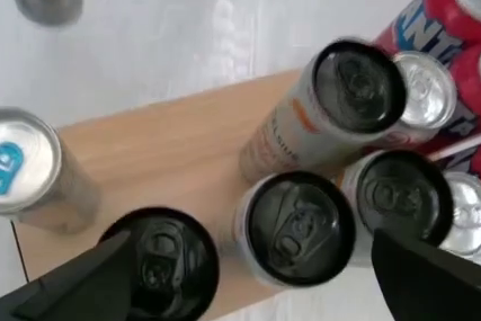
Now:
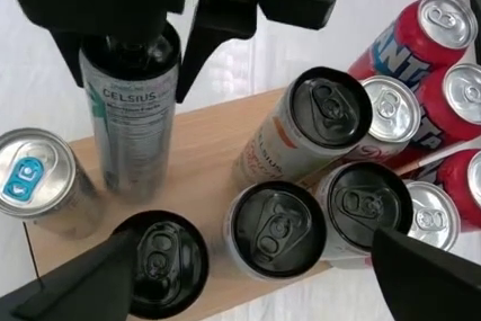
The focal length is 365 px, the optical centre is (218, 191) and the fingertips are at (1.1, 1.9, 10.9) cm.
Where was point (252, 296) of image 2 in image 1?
[263, 297]
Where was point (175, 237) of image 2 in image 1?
[178, 237]
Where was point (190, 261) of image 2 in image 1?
[197, 266]
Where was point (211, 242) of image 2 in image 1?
[220, 243]
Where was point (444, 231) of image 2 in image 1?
out of view
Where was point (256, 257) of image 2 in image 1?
[274, 260]
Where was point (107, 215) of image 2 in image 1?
[102, 210]
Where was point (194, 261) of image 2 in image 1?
[201, 266]
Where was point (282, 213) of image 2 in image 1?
[303, 209]
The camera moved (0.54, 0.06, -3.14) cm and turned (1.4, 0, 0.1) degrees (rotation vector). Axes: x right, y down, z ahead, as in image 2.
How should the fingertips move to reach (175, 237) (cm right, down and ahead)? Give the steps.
Match in image 1: (178, 237)
Lens distortion: small
Without the rotation = (178, 237) rotated by (-1.4, 0, -0.1) degrees = (178, 246)
Shift in y = 246 - 237 = 9 px, too small to triangulate
Depth ~ 19.5 cm
Right of the camera = (x - centre x) * depth / focal length = (175 - 218) * 19.5 / 365 = -2.3 cm
Down from the camera = (y - centre y) * depth / focal length = (237 - 191) * 19.5 / 365 = 2.5 cm
From the fingertips = (right, down, depth) - fingertips = (-2.3, 2.5, 19.5) - (1.1, 1.9, 10.9) = (-3.4, 0.6, 8.6) cm
Would closing now pinch that exact spot? no
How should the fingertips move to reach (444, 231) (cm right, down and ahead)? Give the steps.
Match in image 1: out of view, so can't triangulate
Depth ~ 25.9 cm
Right of the camera ~ 16.2 cm
Down from the camera ~ 2.9 cm
From the fingertips = (right, down, depth) - fingertips = (16.2, 2.9, 25.9) - (1.1, 1.9, 10.9) = (15.1, 1.0, 15.0) cm
Would closing now pinch that exact spot? no
